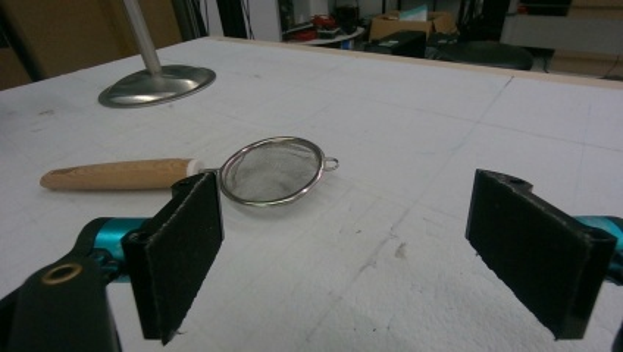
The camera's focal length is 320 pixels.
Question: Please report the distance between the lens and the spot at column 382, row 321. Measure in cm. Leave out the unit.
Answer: 13.4

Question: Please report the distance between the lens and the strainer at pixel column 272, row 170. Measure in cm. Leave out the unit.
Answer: 23.4

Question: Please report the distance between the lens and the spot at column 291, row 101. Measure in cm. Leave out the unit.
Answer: 33.9

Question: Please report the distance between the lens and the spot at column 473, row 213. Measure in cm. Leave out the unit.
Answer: 9.5

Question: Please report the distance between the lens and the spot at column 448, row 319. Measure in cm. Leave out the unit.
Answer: 13.1

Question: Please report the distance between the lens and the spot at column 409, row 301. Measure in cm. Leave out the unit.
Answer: 14.0

